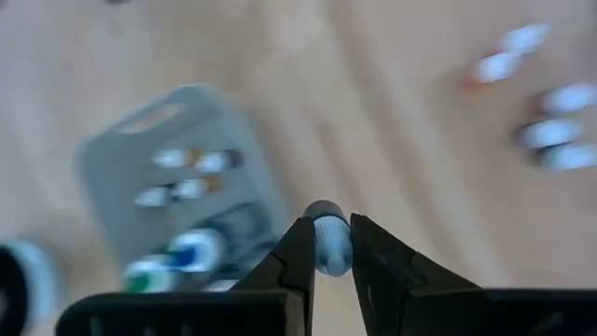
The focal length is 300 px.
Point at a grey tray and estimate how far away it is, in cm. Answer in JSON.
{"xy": [191, 119], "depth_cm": 30.0}
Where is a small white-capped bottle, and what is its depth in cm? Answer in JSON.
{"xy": [554, 132], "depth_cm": 20.8}
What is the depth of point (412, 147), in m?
0.259
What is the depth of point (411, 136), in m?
0.258
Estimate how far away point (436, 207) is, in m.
0.259
